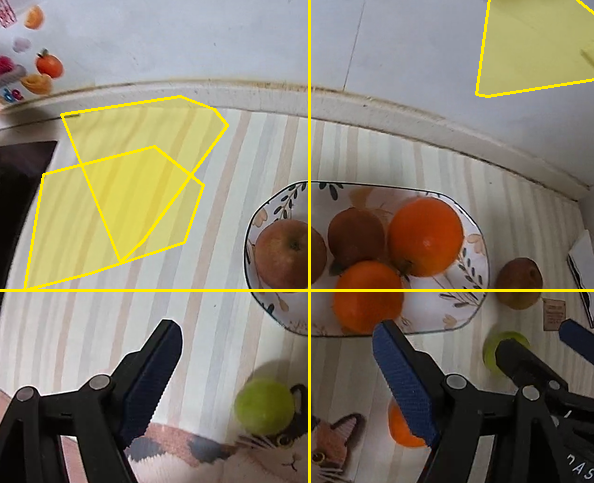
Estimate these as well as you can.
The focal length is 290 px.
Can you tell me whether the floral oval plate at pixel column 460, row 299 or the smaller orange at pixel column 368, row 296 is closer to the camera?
smaller orange

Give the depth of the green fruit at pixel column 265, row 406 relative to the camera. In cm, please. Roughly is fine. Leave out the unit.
20

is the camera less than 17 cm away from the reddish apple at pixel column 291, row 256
no

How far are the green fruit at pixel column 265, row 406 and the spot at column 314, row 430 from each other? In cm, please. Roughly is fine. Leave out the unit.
8

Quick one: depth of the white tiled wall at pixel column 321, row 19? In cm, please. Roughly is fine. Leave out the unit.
23

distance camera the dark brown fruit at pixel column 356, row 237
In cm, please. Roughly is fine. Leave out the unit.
26

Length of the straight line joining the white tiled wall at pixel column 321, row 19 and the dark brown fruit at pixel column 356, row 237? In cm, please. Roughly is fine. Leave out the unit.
23

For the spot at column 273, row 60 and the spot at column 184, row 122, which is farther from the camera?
spot at column 184, row 122

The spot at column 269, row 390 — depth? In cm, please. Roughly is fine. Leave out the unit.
21

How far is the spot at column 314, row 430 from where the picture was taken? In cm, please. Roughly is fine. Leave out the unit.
24

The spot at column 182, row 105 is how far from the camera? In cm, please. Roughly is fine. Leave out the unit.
36

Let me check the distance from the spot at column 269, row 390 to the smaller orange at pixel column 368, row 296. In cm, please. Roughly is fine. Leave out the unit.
11

